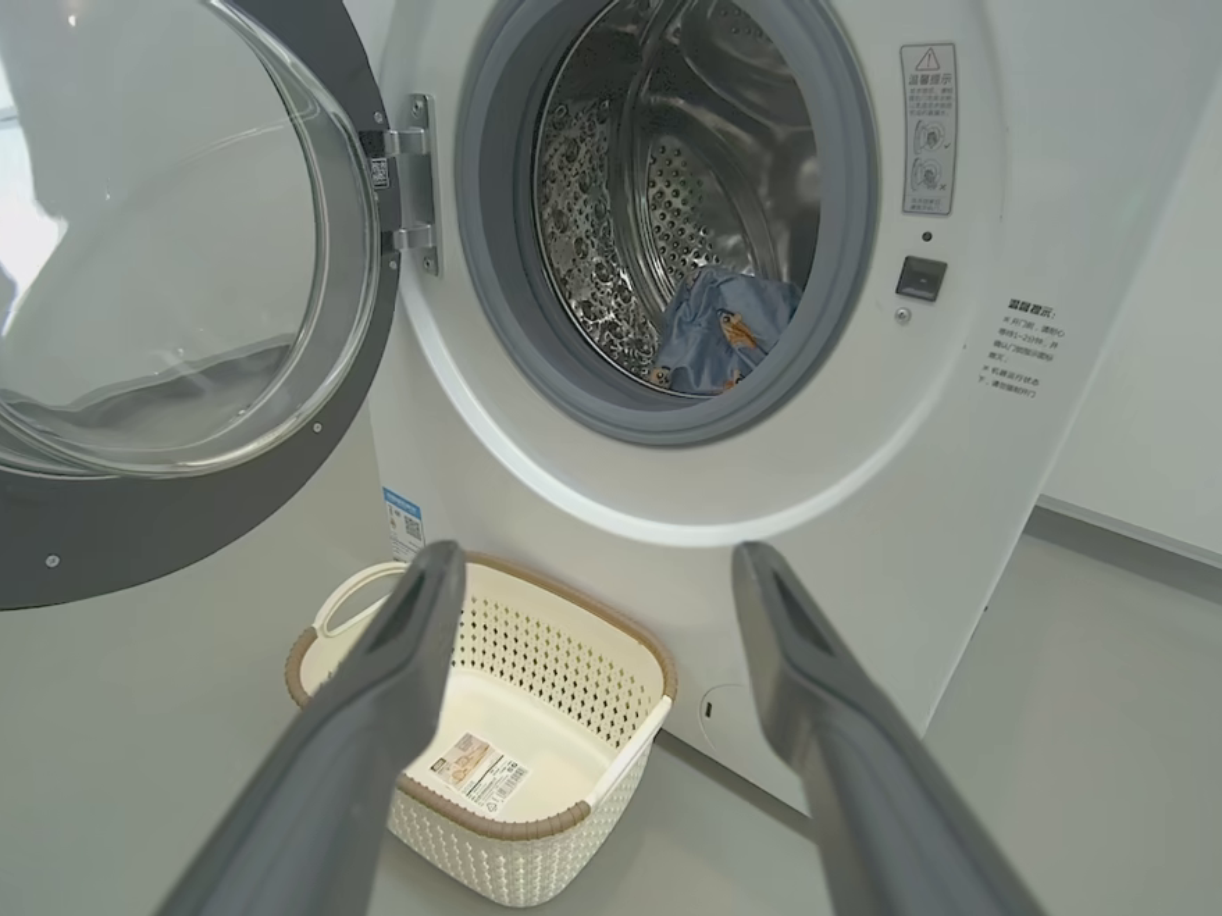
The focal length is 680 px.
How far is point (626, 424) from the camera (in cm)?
54.0
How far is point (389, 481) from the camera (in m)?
0.75
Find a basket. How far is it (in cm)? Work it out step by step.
Position in the image: (513, 794)
Endpoints: (462, 881), (584, 598)
Apparent size = sqrt((584 - 462)^2 + (881 - 598)^2) = 308 px
Actual size: about 25.7 cm
Depth = focal length * actual size / apparent size = 680 * 25.7 / 308 = 56.7 cm
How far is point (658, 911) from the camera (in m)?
0.55
